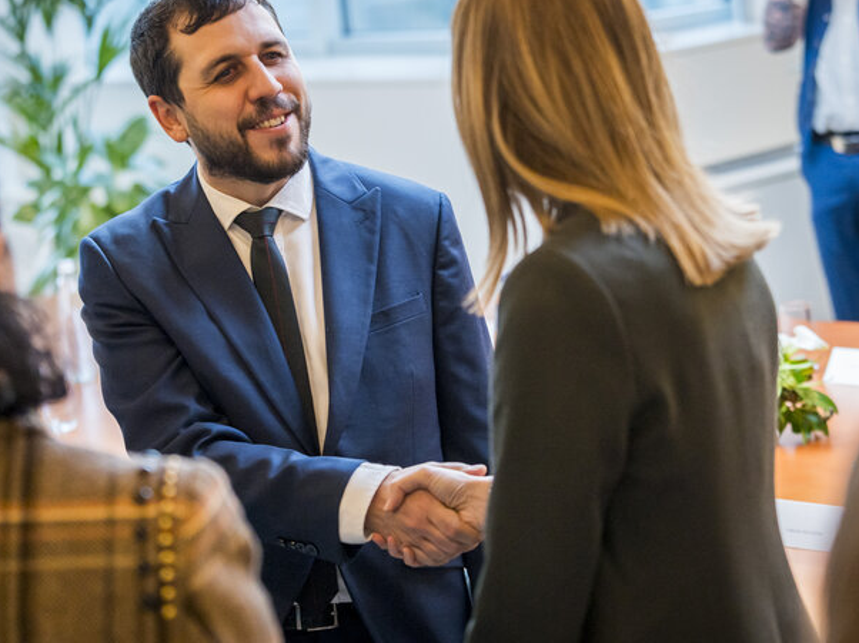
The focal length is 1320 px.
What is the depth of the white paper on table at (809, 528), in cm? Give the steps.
Endpoints: (776, 510), (842, 510)
True size ≈ 10.1 cm
Size in the image = 842 − 776 = 66 px
Distance from the camera = focal length × true size / size in the image = 1320 × 10.1 / 66 = 202.0 cm
